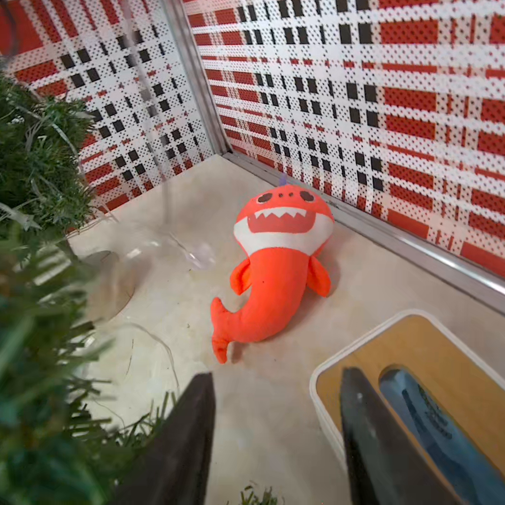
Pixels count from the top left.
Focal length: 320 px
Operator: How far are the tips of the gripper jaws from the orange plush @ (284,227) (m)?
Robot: 0.293 m
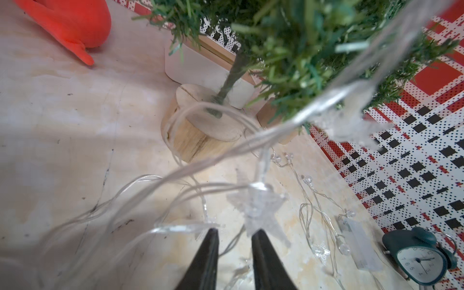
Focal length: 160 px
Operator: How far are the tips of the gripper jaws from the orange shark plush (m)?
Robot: 0.259 m
